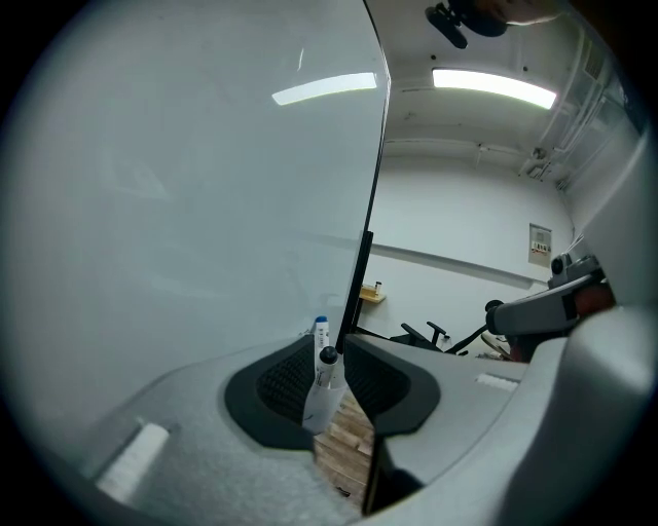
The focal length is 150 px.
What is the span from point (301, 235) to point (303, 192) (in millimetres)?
40

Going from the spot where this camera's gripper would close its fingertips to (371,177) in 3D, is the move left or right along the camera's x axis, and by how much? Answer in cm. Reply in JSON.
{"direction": "right", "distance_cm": 8.8}

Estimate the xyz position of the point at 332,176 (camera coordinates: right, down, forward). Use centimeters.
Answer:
(0.5, -10.1, 17.1)

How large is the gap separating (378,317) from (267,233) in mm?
2534

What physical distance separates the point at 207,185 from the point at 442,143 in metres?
2.982

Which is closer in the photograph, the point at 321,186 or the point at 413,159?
the point at 321,186

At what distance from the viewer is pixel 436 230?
6.567 feet

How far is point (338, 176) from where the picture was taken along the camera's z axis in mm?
185

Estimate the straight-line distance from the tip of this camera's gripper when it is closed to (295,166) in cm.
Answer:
13.6

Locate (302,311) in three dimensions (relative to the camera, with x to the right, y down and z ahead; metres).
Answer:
(-0.030, 0.061, 0.178)

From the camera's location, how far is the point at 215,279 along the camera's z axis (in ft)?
0.261

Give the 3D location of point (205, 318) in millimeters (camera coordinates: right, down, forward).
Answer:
(-74, 35, 76)

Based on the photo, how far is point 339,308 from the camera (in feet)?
0.994

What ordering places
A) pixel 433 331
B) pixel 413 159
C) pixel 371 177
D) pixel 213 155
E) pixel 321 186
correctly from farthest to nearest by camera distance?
1. pixel 413 159
2. pixel 433 331
3. pixel 371 177
4. pixel 321 186
5. pixel 213 155

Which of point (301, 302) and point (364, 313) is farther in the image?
point (364, 313)

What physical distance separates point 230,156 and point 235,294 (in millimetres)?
86

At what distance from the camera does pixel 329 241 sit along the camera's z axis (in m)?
0.201

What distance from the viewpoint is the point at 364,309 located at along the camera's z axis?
244.2 cm

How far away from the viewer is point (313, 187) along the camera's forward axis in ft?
0.473

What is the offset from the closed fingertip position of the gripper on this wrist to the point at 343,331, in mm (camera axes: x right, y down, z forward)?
(29, 116, 242)

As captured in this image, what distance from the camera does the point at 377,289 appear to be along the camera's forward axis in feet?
7.328

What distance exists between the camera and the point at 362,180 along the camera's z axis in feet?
0.873

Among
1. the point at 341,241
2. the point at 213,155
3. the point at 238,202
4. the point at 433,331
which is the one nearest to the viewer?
the point at 213,155

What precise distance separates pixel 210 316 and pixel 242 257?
0.141ft

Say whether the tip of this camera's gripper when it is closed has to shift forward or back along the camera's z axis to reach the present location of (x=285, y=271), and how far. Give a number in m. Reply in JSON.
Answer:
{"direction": "forward", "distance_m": 0.027}

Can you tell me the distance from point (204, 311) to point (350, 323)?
0.338 meters

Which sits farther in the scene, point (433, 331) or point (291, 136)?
point (433, 331)
